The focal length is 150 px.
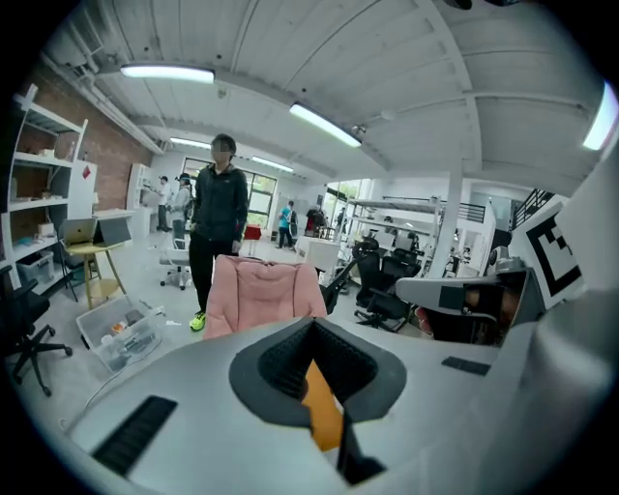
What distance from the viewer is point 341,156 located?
312.8 cm

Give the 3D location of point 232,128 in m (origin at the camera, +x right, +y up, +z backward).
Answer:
(-1.707, 2.534, -2.384)

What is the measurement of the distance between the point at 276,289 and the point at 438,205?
237.9cm

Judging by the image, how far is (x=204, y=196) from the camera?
0.944 meters

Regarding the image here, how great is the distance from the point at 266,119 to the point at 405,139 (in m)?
2.440

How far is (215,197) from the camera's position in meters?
0.961

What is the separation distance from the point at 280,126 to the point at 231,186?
226.0cm

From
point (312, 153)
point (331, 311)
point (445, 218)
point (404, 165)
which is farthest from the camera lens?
point (312, 153)

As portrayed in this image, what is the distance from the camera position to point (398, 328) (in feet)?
4.672

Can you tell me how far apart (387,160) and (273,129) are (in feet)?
8.121

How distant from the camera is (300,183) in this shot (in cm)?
537.8

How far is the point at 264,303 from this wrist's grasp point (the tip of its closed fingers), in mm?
807

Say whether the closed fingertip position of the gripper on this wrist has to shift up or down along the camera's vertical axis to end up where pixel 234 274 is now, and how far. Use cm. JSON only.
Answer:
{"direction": "down", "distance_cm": 10.3}

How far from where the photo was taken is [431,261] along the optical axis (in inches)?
82.59

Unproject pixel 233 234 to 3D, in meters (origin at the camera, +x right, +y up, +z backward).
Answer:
(-0.639, 0.095, -1.096)

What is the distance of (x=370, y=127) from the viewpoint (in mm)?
1828

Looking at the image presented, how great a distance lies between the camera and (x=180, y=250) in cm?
141.9

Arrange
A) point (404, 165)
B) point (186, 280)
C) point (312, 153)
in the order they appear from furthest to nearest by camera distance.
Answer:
point (312, 153), point (404, 165), point (186, 280)

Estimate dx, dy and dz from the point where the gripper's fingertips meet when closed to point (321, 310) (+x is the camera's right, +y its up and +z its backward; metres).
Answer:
(0.044, -0.318, -0.684)

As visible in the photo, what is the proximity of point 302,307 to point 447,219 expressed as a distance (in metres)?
2.680

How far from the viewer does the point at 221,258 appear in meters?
0.732

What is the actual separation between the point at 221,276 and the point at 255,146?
3.464m

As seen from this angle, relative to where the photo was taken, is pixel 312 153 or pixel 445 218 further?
pixel 312 153

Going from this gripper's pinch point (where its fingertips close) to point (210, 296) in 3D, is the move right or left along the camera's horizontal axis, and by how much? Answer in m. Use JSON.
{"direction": "left", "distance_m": 0.495}

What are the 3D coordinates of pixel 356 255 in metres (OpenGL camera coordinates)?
(0.362, -0.079, -1.170)

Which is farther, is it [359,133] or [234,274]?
[359,133]
